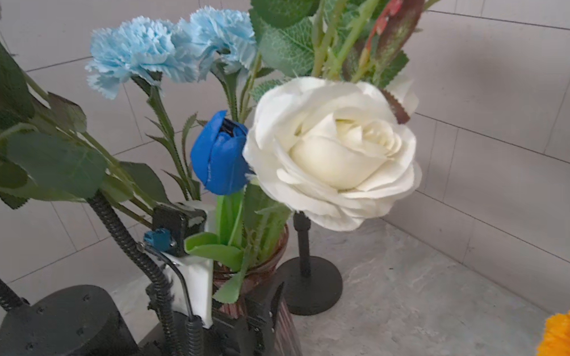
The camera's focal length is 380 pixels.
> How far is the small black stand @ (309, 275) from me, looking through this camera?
23.2 in
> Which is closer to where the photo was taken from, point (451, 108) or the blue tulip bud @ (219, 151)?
The blue tulip bud @ (219, 151)
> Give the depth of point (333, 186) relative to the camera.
6.7 in
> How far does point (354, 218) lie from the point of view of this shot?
7.0 in
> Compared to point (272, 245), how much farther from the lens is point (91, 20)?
10.4 in
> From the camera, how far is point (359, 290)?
22.5 in
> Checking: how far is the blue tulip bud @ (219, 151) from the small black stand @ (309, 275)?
16.4 in
